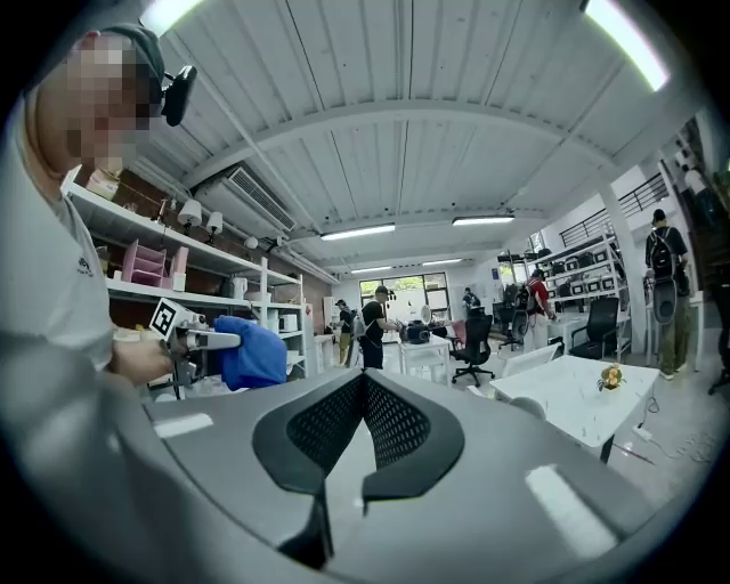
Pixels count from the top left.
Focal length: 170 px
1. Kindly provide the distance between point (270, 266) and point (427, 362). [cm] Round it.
about 315 cm
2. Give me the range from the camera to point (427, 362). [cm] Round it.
about 197 cm
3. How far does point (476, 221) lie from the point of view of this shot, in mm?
about 2495 mm
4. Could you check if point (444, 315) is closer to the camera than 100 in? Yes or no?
no
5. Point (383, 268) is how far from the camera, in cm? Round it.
about 517 cm
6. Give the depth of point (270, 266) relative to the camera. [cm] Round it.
about 312 cm
